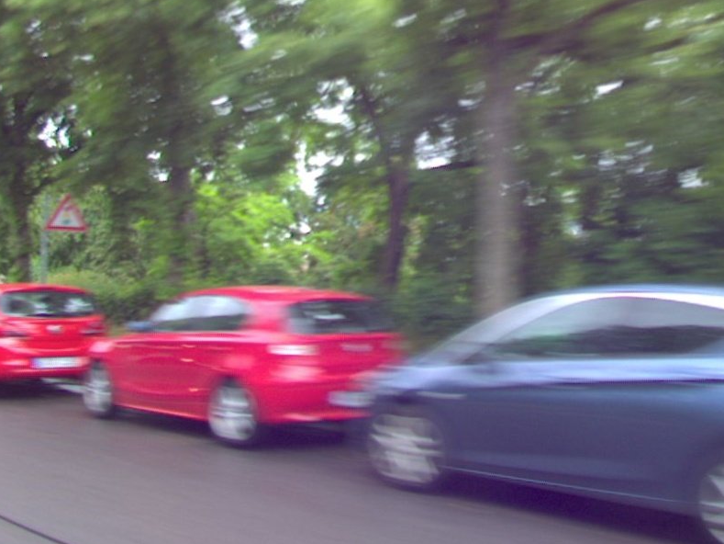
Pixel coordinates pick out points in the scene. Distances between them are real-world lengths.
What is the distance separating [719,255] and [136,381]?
8.20m

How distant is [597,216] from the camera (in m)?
16.2

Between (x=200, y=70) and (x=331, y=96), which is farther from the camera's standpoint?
(x=200, y=70)

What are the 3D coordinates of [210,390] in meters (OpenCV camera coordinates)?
(-1.36, 1.03, 8.43)

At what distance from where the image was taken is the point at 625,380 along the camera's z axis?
499 cm

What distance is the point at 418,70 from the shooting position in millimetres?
10652

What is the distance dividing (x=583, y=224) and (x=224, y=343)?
9.06 m

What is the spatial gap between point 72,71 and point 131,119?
7.12 feet

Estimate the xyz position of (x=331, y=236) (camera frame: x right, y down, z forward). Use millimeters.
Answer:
(-1198, -1370, 36816)

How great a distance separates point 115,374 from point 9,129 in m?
11.6

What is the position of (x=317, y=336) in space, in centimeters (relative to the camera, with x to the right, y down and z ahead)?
(-38, 55, 809)

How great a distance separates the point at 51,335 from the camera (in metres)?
12.2

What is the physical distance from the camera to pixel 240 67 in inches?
472

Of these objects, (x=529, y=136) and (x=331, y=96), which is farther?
(x=529, y=136)

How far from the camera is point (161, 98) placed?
45.6 ft

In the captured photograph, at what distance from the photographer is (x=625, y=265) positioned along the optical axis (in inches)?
554

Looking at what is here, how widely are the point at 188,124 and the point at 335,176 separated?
18.4ft

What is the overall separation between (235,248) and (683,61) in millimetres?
18555

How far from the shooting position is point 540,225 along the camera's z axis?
16416 millimetres

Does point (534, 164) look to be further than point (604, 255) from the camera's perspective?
Yes

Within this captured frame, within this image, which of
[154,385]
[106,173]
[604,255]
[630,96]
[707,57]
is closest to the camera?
[707,57]

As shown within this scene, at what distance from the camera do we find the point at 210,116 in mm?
14550

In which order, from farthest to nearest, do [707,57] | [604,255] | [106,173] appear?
[106,173] > [604,255] > [707,57]
